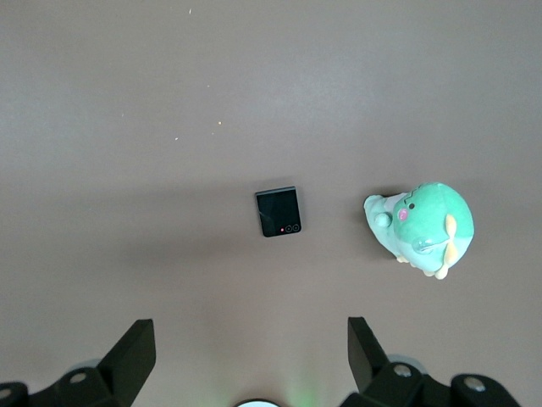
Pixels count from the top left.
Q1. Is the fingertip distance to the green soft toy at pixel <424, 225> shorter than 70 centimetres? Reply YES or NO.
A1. YES

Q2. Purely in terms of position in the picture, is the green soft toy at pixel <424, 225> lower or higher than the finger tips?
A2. higher

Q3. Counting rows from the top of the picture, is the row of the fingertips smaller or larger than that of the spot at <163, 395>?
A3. smaller

